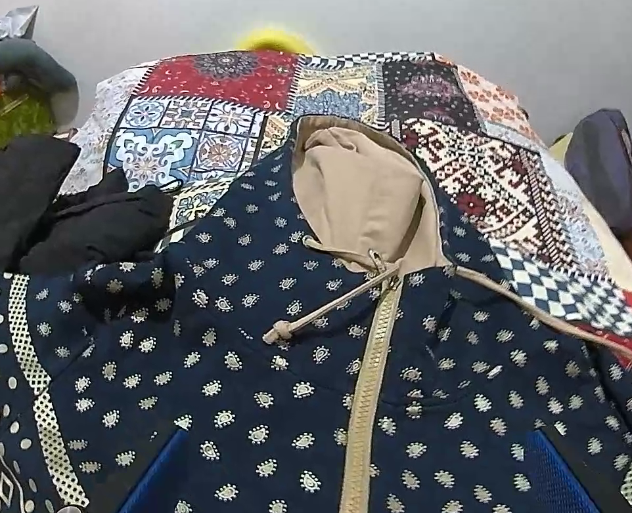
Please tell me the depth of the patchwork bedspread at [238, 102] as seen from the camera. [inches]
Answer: Around 23.0 in.
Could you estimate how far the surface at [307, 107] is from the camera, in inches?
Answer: Estimated at 23.5 in.
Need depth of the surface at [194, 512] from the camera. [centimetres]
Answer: I'd estimate 16.6 cm.
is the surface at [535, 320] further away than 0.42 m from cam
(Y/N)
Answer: N
